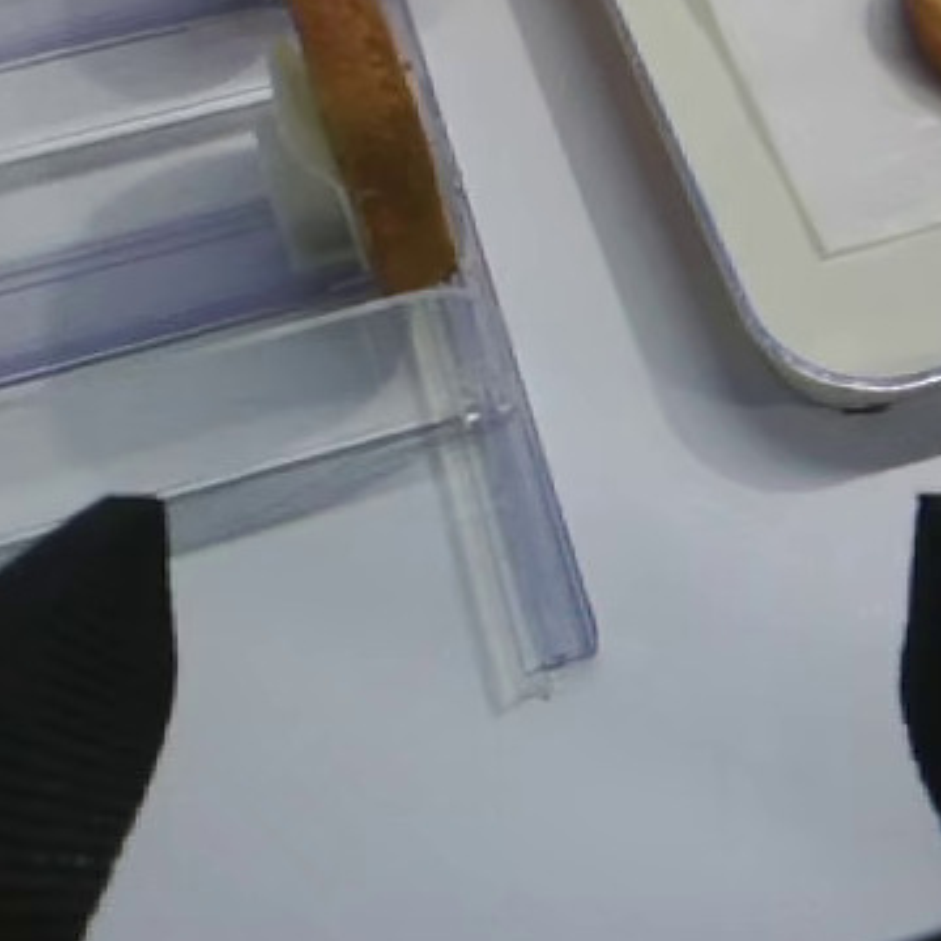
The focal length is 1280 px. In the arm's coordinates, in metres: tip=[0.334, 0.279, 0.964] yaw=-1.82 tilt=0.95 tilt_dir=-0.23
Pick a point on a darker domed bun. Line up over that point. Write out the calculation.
Darker domed bun: at (348, 90)
Going straight down, the gripper lands at: (560, 867)
Gap right in the image ≈ -0.039 m
Gap up in the image ≈ 0.128 m
Image right, in the arm's axes = (cos(yaw), sin(yaw)) = (cos(-1.82), sin(-1.82)) = (-0.247, -0.969)
Image up, in the arm's axes = (-sin(yaw), cos(yaw)) = (0.969, -0.247)
Move = gap right × image right + gap up × image up = -0.039 × (-0.247, -0.969) + 0.128 × (0.969, -0.247) = (0.134, 0.006) m
Target = tip + move = (0.334, 0.279) + (0.134, 0.006) = (0.468, 0.285) m
Distance to move = √(0.134² + 0.006²) = 0.134 m
Lined up before moving (within 0.02 m)? 0.134 ≥ 0.02, so no
